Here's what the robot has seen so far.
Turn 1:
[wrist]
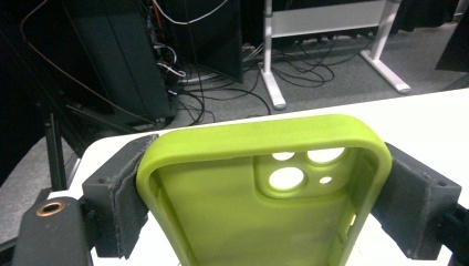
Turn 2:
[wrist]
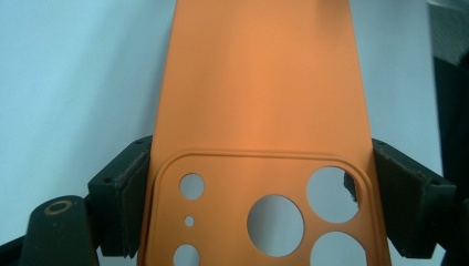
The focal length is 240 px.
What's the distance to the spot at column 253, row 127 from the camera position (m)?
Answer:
Roughly 0.07 metres
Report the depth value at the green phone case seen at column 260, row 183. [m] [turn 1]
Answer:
Roughly 0.08 metres
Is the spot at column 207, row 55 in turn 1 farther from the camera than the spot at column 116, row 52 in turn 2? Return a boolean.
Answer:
True
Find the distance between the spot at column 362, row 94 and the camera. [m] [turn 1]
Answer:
Roughly 1.44 metres
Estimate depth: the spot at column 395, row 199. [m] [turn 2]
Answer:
Roughly 0.07 metres
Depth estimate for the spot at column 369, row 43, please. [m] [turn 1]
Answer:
Roughly 1.86 metres
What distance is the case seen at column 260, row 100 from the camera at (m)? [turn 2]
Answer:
Roughly 0.08 metres
